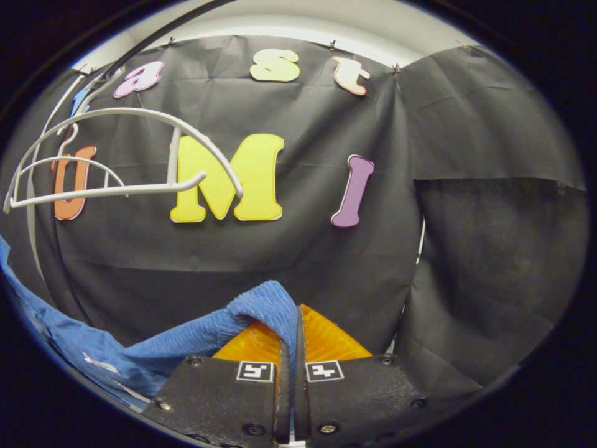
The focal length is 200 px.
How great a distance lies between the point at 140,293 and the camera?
0.486m

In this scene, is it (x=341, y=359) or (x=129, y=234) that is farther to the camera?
(x=129, y=234)

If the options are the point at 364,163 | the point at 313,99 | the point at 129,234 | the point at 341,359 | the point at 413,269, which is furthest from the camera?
the point at 413,269

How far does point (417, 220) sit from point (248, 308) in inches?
35.44

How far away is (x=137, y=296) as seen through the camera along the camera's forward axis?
47.8 cm

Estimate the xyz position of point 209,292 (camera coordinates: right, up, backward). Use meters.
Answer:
(-0.292, -0.256, -0.574)

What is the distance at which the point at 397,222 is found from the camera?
2.508 ft

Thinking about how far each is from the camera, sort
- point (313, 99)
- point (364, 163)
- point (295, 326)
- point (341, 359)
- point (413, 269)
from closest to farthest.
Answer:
point (341, 359) < point (295, 326) < point (313, 99) < point (364, 163) < point (413, 269)

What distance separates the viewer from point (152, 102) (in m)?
0.398

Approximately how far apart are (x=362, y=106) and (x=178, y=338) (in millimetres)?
917

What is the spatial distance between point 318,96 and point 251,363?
78.6 cm

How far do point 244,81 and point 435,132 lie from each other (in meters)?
0.752

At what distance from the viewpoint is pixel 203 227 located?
549 millimetres

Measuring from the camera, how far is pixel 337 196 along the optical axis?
0.664 meters

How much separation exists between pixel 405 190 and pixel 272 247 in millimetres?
605

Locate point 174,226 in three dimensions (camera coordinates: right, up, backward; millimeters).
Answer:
(-374, -8, -521)

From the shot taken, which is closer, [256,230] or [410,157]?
[256,230]

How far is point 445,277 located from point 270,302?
88.7cm

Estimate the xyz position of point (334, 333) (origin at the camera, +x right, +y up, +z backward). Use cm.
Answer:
(2.2, -7.2, -9.9)

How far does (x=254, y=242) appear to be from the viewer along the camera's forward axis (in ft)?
1.966

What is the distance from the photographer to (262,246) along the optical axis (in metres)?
0.608

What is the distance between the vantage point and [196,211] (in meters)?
0.536

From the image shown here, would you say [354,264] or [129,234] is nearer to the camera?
[129,234]
